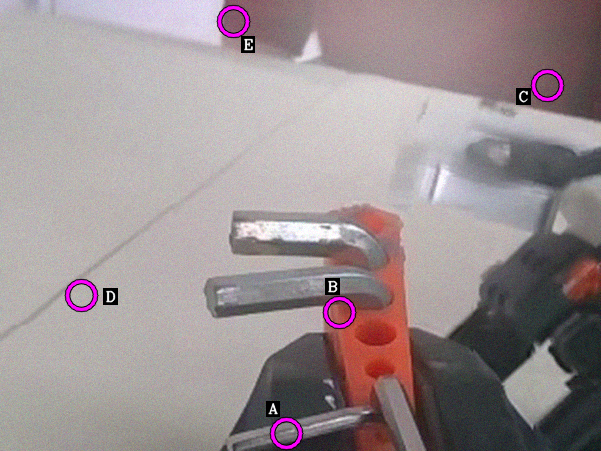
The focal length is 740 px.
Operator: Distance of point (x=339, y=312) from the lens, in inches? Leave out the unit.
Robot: 3.2
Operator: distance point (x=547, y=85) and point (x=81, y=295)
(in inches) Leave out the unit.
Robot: 26.0
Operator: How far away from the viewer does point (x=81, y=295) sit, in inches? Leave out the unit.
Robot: 13.3
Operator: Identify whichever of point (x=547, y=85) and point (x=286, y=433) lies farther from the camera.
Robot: point (x=547, y=85)
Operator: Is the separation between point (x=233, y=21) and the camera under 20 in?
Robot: no
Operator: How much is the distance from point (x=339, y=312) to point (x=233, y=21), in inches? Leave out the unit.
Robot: 37.4
